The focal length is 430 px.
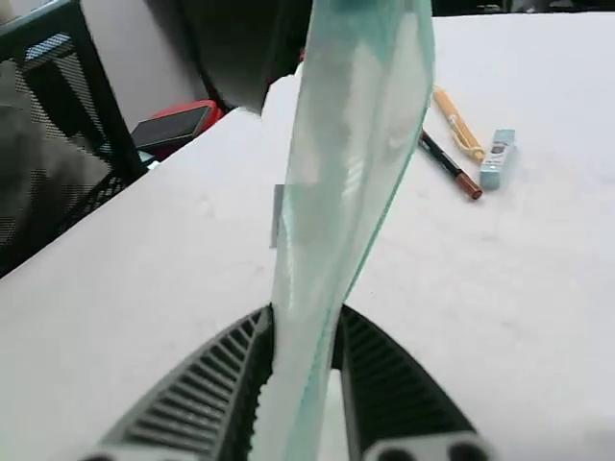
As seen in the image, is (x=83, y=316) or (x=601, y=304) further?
(x=83, y=316)

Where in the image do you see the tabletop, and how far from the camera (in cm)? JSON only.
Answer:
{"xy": [500, 289], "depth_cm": 25.6}

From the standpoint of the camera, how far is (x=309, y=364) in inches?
5.34

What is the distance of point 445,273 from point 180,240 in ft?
0.727

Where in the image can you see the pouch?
(356,126)

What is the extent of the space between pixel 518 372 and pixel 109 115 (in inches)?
22.68

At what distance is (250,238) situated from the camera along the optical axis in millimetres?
351

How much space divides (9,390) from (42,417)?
0.156 feet

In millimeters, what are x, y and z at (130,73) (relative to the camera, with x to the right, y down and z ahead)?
(-760, -677, 1868)

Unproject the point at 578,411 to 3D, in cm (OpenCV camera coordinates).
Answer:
(12.4, 8.3, 19.9)

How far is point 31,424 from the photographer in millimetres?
280

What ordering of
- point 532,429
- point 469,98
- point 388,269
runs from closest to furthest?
point 532,429
point 388,269
point 469,98

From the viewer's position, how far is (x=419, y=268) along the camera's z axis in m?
0.284

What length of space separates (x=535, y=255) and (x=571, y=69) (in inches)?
9.00

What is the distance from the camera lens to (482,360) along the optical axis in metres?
0.229

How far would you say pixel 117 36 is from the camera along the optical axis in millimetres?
1797

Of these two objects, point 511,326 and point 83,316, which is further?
point 83,316

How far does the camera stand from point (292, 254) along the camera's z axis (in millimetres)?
143

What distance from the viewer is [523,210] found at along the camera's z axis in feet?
0.960
